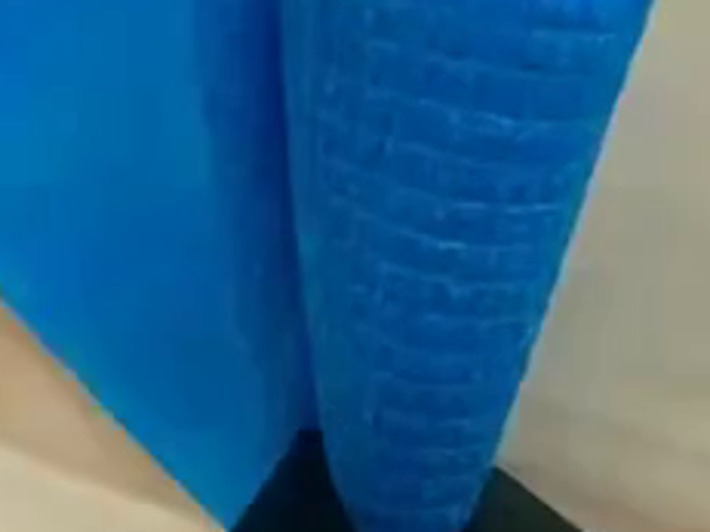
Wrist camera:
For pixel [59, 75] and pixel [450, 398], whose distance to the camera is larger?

My answer is pixel [59, 75].

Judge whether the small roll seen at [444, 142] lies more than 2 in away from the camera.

Yes

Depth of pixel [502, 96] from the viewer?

It's about 2.6 in away.

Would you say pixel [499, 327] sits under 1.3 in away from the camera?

No

